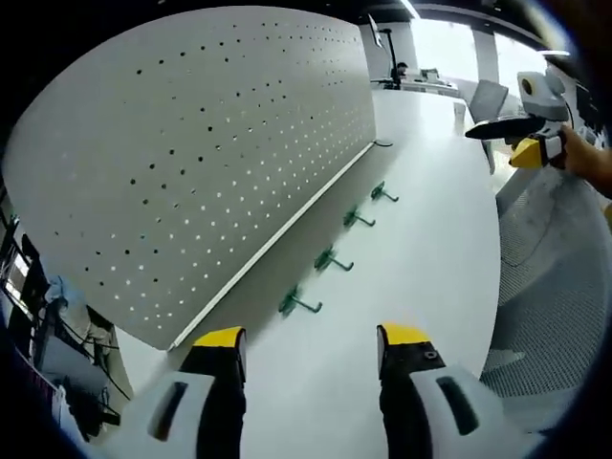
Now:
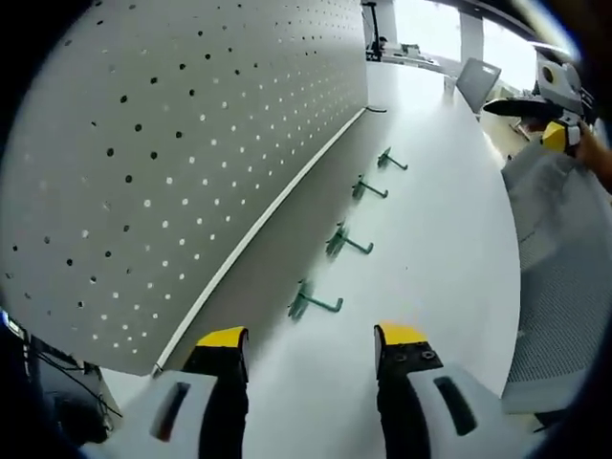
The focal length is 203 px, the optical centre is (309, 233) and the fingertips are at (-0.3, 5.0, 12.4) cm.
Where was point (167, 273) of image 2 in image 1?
[195, 271]
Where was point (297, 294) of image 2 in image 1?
[288, 296]
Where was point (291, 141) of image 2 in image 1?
[296, 179]
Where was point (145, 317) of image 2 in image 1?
[173, 302]
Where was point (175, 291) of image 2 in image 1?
[199, 286]
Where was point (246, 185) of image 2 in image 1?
[258, 214]
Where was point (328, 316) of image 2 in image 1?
[310, 316]
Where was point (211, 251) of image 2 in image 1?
[229, 261]
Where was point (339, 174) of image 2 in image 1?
[336, 207]
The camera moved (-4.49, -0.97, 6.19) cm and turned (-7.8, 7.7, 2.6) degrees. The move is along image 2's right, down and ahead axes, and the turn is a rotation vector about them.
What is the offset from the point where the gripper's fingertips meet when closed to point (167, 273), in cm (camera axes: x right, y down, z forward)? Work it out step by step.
In image 1: (195, 271)
Lens distortion: large, but it has little effect on this depth
Corrected for the turn = (195, 271) rotated by (7.8, -7.7, -2.6) degrees = (160, 251)
Shift in y = 251 - 273 = -22 px
Pixels from centre = 251 - 233 = 18 px
Depth = (focal length * move down - pixels from centre * move ahead) / shift = (203 * (-0.97) - 18 * 6.19) / (-22) = (-196.91 - 111.42) / (-22) = -308.33 / (-22) = 14.0 cm
Right of the camera ≈ -12.1 cm
Down from the camera ≈ 3.3 cm
From the fingertips = (right, down, depth) - fingertips = (-12.1, 3.3, 14.0) - (-0.3, 5.0, 12.4) = (-11.8, -1.7, 1.6) cm
Between the fingers? no
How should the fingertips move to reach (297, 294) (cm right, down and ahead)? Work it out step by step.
In image 1: (288, 296)
Lens distortion: small
Corrected for the turn = (288, 296) rotated by (7.8, -7.7, -2.6) degrees = (263, 269)
Shift in x = 263 - 297 = -34 px
Pixels from centre = 263 - 309 = -46 px
Depth = (focal length * move right - pixels from centre * move ahead) / shift = (203 * (-4.49) - (-46) * 6.19) / (-34) = (-911.47 - (-284.74)) / (-34) = -626.73 / (-34) = 18.4 cm
Right of the camera ≈ -1.0 cm
Down from the camera ≈ 5.7 cm
From the fingertips = (right, down, depth) - fingertips = (-1.0, 5.7, 18.4) - (-0.3, 5.0, 12.4) = (-0.7, 0.7, 6.0) cm
Between the fingers? no
